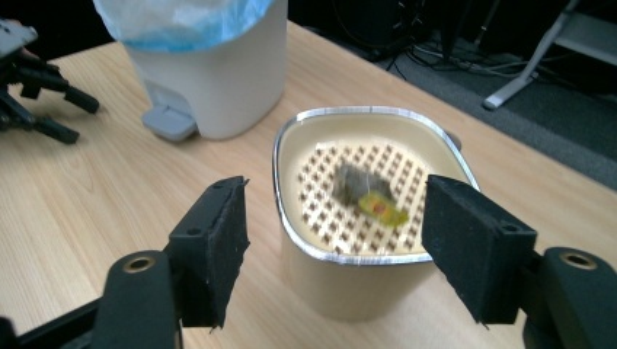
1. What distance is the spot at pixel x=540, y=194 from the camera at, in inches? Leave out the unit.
15.5
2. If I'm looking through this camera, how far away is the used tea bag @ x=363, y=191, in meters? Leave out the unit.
0.239
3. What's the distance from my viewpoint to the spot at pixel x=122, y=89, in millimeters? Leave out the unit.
488
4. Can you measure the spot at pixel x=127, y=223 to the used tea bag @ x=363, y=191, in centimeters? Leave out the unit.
25.6
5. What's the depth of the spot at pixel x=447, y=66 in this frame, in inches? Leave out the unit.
71.9
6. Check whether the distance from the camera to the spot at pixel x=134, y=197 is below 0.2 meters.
No
